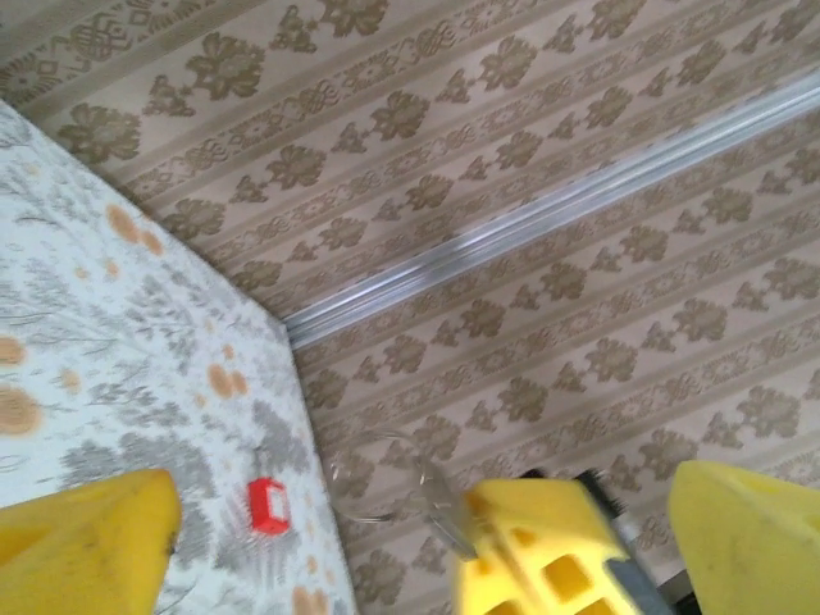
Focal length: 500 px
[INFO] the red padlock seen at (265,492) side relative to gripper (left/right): Left.
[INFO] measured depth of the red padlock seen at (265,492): 478 millimetres.
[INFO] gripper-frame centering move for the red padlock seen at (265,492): 146 millimetres to the left; 296 millimetres down.
